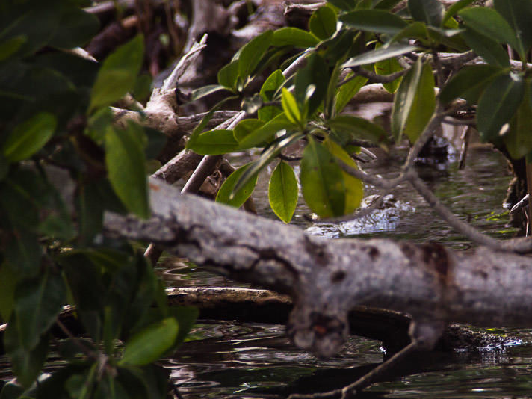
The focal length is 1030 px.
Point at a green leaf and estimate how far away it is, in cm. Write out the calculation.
Position in the image: (128, 167)
Edges: (119, 128), (140, 217)
Span in the image = sqrt((140 - 119)^2 + (217 - 128)^2) = 91 px
Actual span ≈ 9.7 cm
Distance from the camera = focal length * actual span / span in the image = 1030 * 9.7 / 91 = 109.8 cm
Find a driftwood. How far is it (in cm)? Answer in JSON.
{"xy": [428, 278], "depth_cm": 117.5}
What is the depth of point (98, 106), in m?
1.092
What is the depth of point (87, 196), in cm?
111.2
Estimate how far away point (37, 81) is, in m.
1.118
